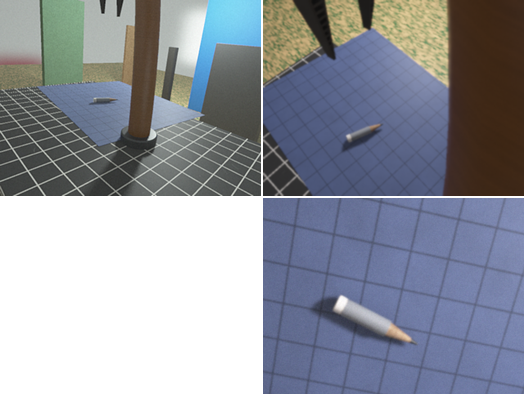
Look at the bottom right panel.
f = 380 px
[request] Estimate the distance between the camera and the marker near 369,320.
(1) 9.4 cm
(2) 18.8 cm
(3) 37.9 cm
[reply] 3
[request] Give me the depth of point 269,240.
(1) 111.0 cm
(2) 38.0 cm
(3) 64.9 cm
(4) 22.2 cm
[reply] 2
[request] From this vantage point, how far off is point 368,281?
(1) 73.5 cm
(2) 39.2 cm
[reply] 2
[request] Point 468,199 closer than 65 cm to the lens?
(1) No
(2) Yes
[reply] 2
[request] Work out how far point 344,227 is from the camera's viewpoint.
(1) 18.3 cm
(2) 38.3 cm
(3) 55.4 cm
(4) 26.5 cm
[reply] 2
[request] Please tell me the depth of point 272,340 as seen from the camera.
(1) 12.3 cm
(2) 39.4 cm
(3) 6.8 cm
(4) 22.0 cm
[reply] 2
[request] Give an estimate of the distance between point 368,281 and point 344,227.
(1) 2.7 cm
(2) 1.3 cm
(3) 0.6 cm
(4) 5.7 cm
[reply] 4
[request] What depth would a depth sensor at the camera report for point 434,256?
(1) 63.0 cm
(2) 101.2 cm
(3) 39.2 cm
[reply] 3
